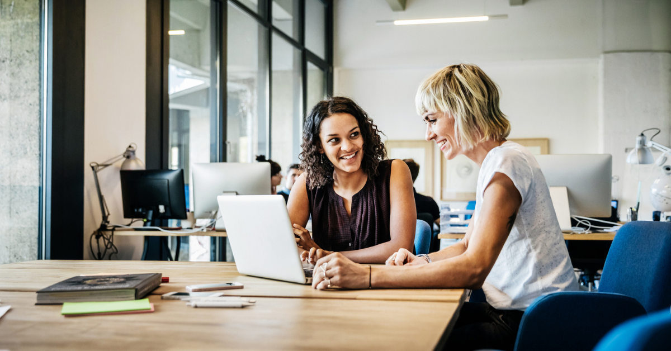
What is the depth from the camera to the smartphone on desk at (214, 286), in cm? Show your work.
Edges: (185, 289), (243, 285)
Physical span parallel to the image plane ≈ 14.9 cm
Apparent span = √((243 - 185)² + (289 - 285)²) = 58 px
Focal length ≈ 500 px
Distance = focal length × physical span / apparent span = 500 × 14.9 / 58 = 128.4 cm
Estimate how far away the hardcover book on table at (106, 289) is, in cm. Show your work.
Edges: (37, 291), (159, 286)
Physical span parallel to the image plane ≈ 27.7 cm
Apparent span = √((159 - 37)² + (291 - 286)²) = 122 px
Distance = focal length × physical span / apparent span = 500 × 27.7 / 122 = 113.5 cm
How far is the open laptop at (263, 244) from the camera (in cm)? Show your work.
Edges: (217, 197), (310, 282)
Physical span parallel to the image plane ≈ 34.4 cm
Apparent span = √((310 - 217)² + (282 - 197)²) = 126 px
Distance = focal length × physical span / apparent span = 500 × 34.4 / 126 = 136.5 cm
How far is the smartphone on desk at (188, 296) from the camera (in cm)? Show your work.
Edges: (161, 295), (220, 296)
Physical span parallel to the image plane ≈ 14.2 cm
Apparent span = √((220 - 161)² + (296 - 295)²) = 59 px
Distance = focal length × physical span / apparent span = 500 × 14.2 / 59 = 120.3 cm
